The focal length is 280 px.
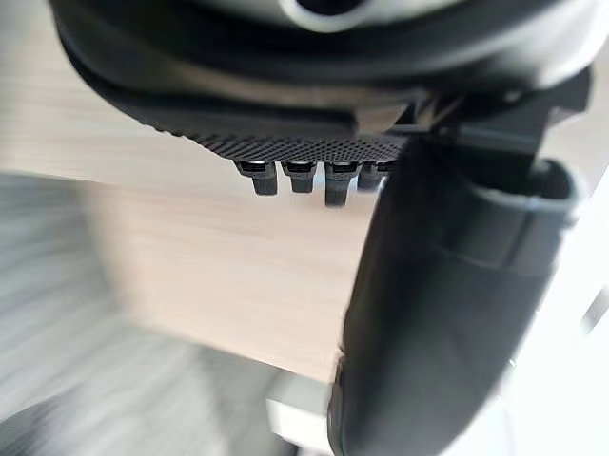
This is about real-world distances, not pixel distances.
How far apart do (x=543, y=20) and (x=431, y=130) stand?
2.0cm

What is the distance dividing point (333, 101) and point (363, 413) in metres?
0.068

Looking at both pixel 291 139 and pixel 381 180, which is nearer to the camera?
pixel 291 139

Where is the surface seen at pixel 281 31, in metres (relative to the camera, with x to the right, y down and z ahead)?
(-0.005, -0.030, 0.041)

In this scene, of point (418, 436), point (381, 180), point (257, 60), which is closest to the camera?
point (257, 60)

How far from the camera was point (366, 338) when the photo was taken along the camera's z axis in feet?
0.204

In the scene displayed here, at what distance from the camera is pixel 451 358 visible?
0.183ft

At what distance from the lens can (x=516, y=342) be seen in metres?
0.053

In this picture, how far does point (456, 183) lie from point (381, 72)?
21 mm

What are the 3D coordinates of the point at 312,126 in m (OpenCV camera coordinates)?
(-0.001, -0.022, 0.054)

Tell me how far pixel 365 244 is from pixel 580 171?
0.329m

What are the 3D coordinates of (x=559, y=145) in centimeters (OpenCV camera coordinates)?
(23.8, -9.4, 27.8)

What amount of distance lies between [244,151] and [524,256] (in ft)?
0.264

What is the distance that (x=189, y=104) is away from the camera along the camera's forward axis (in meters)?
0.050

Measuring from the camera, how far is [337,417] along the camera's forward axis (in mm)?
77

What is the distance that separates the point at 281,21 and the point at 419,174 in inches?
1.27

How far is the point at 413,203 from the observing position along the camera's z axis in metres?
0.052

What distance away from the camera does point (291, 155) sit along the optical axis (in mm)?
90

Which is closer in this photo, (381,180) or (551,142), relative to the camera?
(381,180)

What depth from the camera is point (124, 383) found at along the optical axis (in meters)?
0.816

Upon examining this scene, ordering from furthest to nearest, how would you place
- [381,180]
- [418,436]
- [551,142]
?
1. [551,142]
2. [381,180]
3. [418,436]

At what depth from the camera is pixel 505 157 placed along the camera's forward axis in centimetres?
4.7
